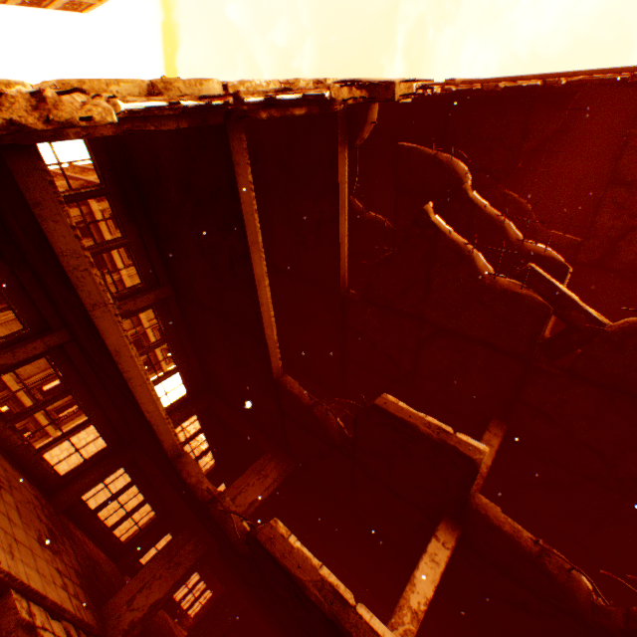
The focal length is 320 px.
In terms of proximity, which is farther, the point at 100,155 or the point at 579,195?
the point at 579,195

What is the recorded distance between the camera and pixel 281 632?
8445 mm

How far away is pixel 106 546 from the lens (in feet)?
39.9

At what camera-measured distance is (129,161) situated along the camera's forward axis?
8.28 meters

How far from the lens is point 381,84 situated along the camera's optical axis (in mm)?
3467

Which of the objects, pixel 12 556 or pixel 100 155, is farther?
pixel 100 155

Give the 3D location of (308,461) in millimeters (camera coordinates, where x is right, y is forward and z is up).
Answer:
(-321, 9781, -4386)

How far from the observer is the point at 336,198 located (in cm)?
820

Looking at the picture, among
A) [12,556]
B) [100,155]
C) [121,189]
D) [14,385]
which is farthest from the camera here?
[14,385]

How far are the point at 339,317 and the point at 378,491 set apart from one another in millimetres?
4996

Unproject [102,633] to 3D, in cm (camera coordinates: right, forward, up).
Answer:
(-476, 701, -693)

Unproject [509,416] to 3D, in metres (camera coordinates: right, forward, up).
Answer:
(4.68, 7.82, -2.41)

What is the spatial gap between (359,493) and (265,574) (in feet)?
11.1

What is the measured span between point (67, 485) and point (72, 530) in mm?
1340

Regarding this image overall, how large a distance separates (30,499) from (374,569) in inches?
393

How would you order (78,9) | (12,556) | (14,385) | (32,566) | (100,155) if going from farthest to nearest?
(78,9), (14,385), (100,155), (32,566), (12,556)

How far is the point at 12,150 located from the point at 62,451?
6583cm

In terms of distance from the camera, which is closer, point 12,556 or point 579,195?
point 12,556

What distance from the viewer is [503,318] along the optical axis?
6.84 m

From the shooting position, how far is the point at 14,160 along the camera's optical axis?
142 inches

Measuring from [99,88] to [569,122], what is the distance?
1427 centimetres

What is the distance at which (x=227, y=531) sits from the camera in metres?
6.00

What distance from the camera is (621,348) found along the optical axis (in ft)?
18.7
